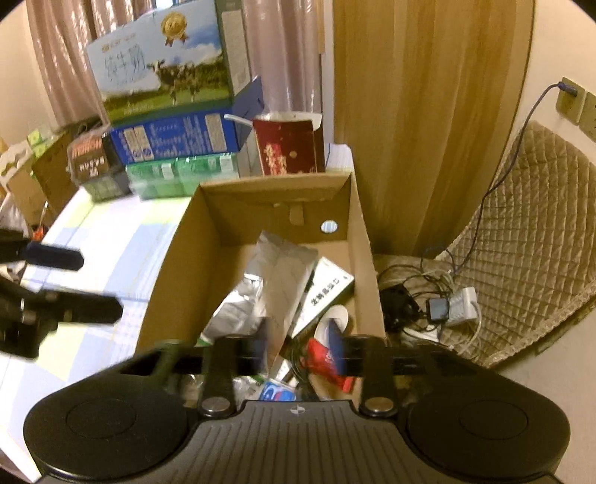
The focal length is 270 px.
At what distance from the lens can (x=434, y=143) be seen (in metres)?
0.609

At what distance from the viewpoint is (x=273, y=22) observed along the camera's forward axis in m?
0.980

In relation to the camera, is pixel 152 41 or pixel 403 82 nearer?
pixel 152 41

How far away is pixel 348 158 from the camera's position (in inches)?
23.67

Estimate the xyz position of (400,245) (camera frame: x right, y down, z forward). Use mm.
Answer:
(363, -41, 909)

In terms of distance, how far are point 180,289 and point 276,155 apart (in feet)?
0.884

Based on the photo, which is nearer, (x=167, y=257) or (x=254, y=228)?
(x=167, y=257)

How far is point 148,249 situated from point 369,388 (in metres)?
0.501

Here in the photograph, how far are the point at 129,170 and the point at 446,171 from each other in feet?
2.612

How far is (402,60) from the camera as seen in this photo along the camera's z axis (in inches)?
18.19

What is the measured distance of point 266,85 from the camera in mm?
1265

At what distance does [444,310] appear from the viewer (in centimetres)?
63.9

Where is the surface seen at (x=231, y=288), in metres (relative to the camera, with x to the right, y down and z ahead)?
(-0.092, 0.045, 0.401)

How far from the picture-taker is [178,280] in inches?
11.83

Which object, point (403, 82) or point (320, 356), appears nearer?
point (320, 356)

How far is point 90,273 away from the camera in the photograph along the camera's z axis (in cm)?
44.2

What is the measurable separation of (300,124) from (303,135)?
2.0 centimetres
